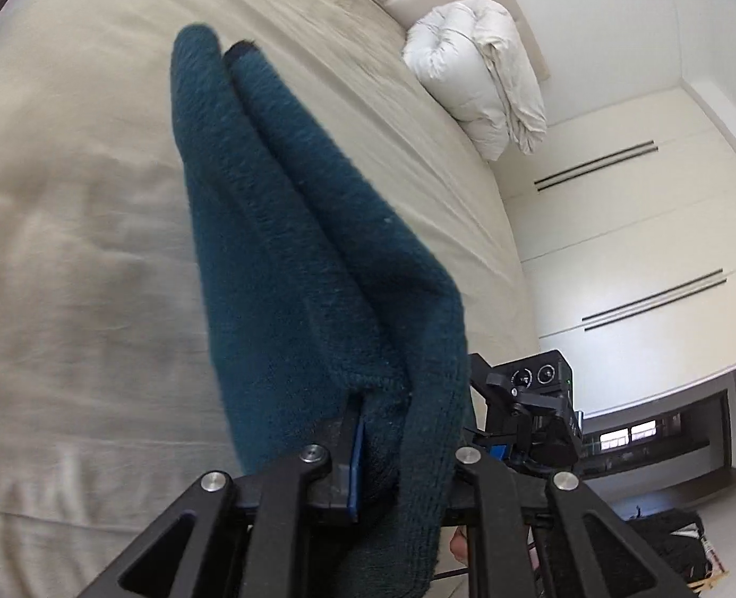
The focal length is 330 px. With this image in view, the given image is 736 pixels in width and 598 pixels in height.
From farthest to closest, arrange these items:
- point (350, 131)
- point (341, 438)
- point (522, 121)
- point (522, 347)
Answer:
point (522, 121) → point (522, 347) → point (350, 131) → point (341, 438)

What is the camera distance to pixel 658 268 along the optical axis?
1.269m

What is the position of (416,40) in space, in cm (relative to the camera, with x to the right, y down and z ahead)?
(17.7, -104.4, 100.0)

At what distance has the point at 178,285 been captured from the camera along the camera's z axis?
0.577ft

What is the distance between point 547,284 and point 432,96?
4.204ft

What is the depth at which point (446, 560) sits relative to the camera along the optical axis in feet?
0.949

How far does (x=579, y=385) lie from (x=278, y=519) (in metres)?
1.880

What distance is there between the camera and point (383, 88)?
610mm

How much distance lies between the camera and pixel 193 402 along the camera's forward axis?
0.541 feet

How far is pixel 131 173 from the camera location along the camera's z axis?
0.517ft

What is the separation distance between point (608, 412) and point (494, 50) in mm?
1766

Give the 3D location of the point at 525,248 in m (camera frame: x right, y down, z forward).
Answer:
(0.994, -0.327, 1.883)

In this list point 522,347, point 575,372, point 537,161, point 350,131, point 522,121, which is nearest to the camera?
point 350,131

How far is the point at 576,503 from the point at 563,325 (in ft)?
6.164

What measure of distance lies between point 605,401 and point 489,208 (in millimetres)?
1252

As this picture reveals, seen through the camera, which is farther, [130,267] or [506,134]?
[506,134]

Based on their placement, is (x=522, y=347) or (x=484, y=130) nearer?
(x=522, y=347)

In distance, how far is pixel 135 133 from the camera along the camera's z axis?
0.161 metres

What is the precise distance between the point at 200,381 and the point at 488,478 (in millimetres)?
169

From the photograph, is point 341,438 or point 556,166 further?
point 556,166

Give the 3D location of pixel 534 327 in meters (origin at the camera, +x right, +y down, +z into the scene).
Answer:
(0.574, 0.099, 1.021)

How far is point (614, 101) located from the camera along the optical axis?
1555 mm

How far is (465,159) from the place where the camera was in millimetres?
964
